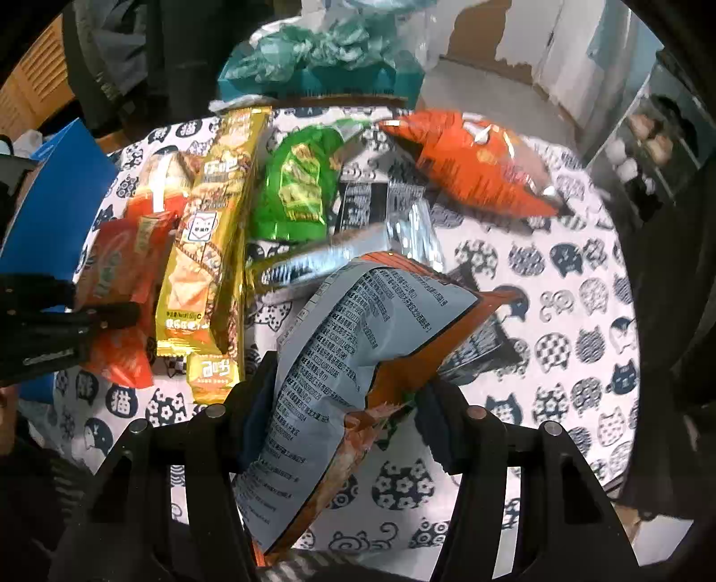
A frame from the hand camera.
[request] Okay, the surface at (x=312, y=271) versus the grey-backed bag at (x=349, y=349): which one's closer to the camera? Format: JSON
[reply] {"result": "grey-backed bag at (x=349, y=349)"}
[request] Compare the surface at (x=580, y=342) with the long yellow packet at (x=210, y=251): which one is closer to the camera? Format: JSON
[reply] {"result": "long yellow packet at (x=210, y=251)"}
[request] Compared to the surface at (x=379, y=225), how much farther from the lens is the surface at (x=251, y=111), in cm? Format: JSON
[reply] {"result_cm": 4.1}
[request] Between the surface at (x=394, y=245) and the surface at (x=577, y=288), which is further from where the shot was taken? Format: JSON
[reply] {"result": "surface at (x=577, y=288)"}
[request] If I drew a straight line from the long yellow packet at (x=210, y=251) to the grey-backed bag at (x=349, y=349), how long would it be, in cm? Format: JSON
[reply] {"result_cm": 11.9}
[request] Distance between the surface at (x=534, y=243) and the surface at (x=251, y=111) please
(Unit: cm) Format: JSON
[reply] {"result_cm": 29.7}
[request] Now find how far the surface at (x=394, y=245) is from the surface at (x=577, y=288). (Unit: cm) Format: JSON
[reply] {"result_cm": 19.8}
